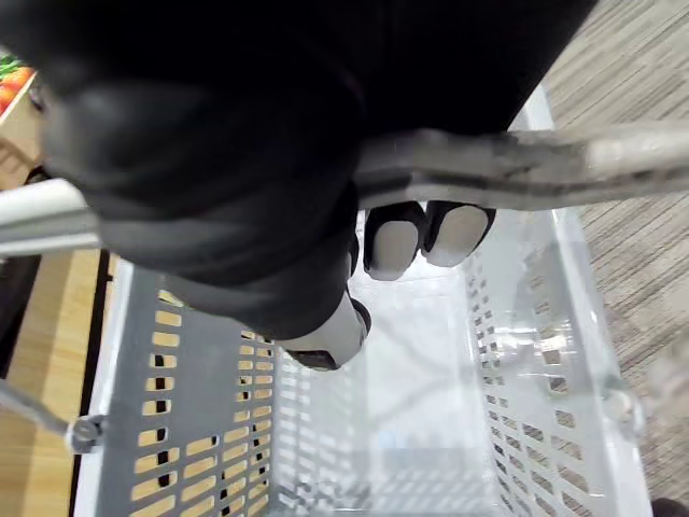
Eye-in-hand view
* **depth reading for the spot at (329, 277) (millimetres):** 71
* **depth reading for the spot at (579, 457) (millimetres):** 140
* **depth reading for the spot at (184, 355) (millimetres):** 205
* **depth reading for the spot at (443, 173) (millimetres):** 66
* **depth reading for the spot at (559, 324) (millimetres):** 140
